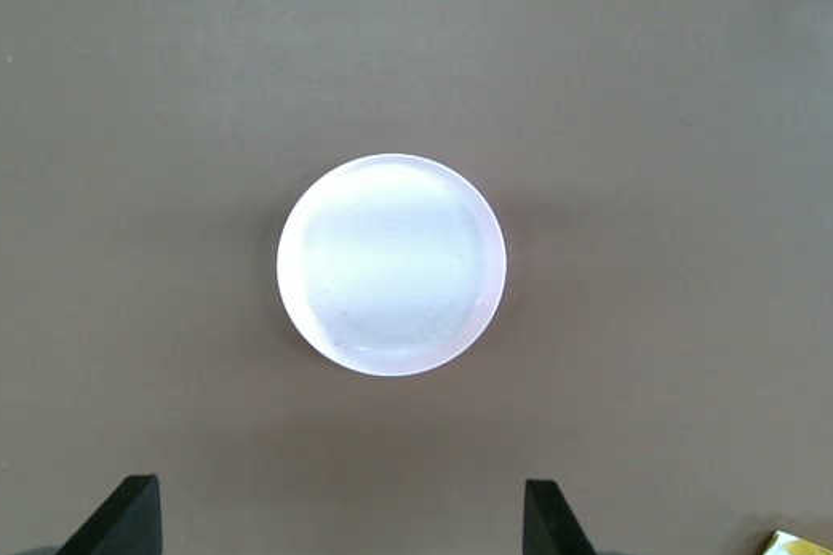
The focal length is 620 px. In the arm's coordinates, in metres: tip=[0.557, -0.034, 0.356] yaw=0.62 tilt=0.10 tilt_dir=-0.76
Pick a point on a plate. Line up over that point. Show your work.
Plate: pixel (390, 267)
Going straight down, the gripper lands at: (363, 249)
Gap right in the image ≈ 0.023 m
Gap up in the image ≈ -0.016 m
Image right, in the arm's axes = (cos(yaw), sin(yaw)) = (cos(0.62), sin(0.62)) = (0.814, 0.581)
Image up, in the arm's axes = (-sin(yaw), cos(yaw)) = (-0.581, 0.814)
Move = gap right · image right + gap up · image up = 0.023 · (0.814, 0.581) + (-0.016) · (-0.581, 0.814) = (0.028, 0.000) m
New position = tip + move = (0.557, -0.034) + (0.028, 0.000) = (0.585, -0.034) m
Length of the move = √(0.028² + 0.000²) = 0.028 m
Lined up to begin with (within 0.02 m)? 0.028 ≥ 0.02, so no
